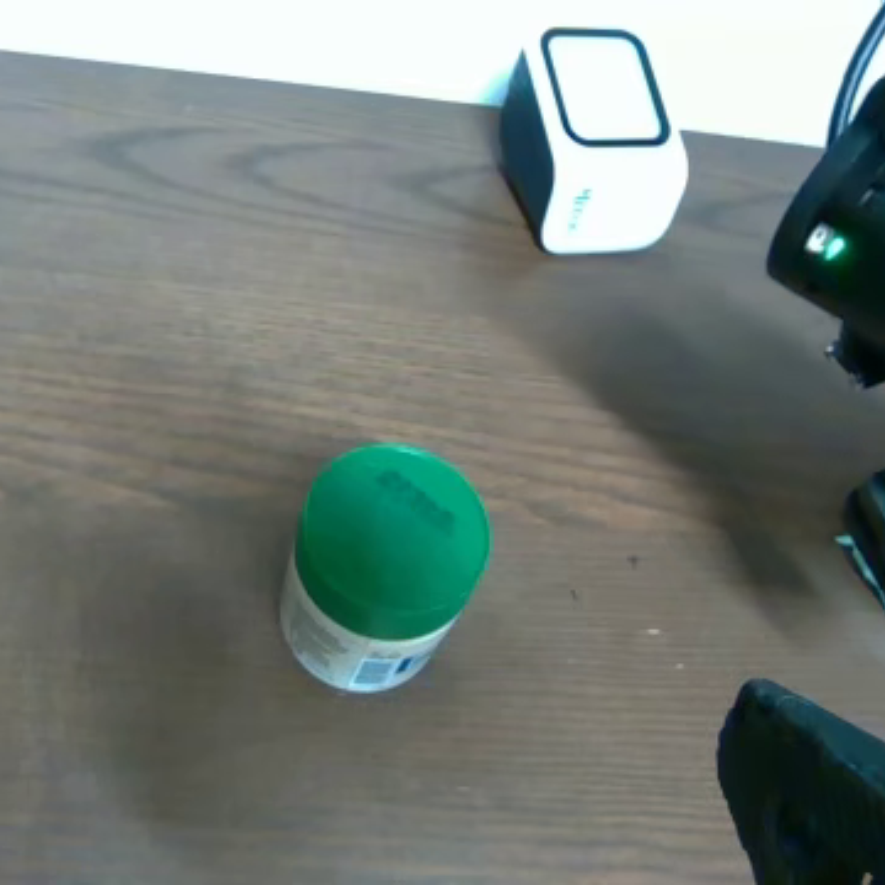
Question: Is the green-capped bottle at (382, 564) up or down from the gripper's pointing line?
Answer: down

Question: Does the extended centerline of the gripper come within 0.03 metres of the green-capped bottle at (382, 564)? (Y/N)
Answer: N

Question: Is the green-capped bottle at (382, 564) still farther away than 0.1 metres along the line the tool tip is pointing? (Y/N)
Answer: Y

